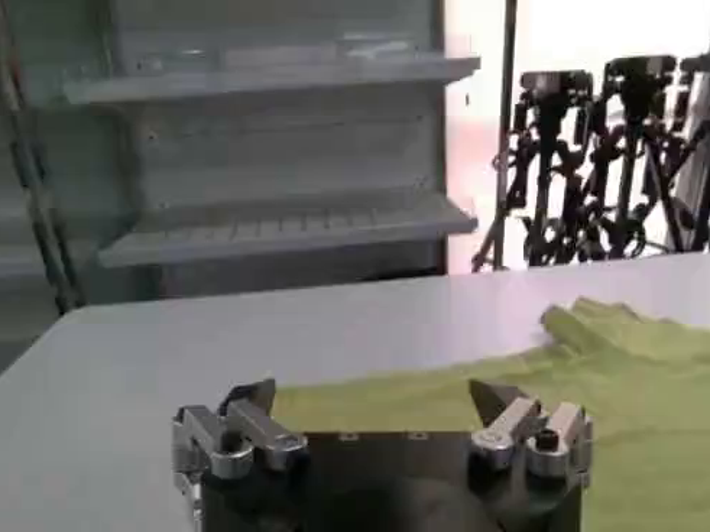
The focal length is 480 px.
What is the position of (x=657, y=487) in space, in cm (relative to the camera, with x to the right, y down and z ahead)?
(20.5, 15.1, 32.4)

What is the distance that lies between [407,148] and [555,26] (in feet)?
2.24

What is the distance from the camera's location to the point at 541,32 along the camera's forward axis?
1.58 m

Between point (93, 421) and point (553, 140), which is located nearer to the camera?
point (93, 421)

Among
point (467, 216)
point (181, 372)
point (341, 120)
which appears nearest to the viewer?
point (181, 372)

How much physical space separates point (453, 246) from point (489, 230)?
12.5 cm

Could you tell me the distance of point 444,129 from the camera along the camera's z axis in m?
1.43

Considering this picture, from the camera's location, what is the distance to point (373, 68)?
103.7 cm

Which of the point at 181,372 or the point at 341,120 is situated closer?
the point at 181,372

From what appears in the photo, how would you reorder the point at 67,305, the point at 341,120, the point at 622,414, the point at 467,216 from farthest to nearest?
1. the point at 341,120
2. the point at 467,216
3. the point at 67,305
4. the point at 622,414

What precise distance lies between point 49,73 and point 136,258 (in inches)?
16.44

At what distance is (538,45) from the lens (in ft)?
5.22

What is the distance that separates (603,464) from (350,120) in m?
1.21

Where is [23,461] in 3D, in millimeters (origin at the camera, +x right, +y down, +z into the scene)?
(-268, 159, 376)

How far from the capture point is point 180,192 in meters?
1.40

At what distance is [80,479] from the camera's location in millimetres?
357

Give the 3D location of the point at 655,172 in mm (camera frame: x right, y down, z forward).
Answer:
(861, -267, 1377)

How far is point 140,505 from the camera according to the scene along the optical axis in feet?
1.09

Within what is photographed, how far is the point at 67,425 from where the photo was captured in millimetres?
416

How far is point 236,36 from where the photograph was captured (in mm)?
1321

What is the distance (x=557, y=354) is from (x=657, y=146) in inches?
45.55

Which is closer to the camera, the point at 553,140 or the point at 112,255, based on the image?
the point at 112,255

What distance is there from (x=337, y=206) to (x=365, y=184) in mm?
169
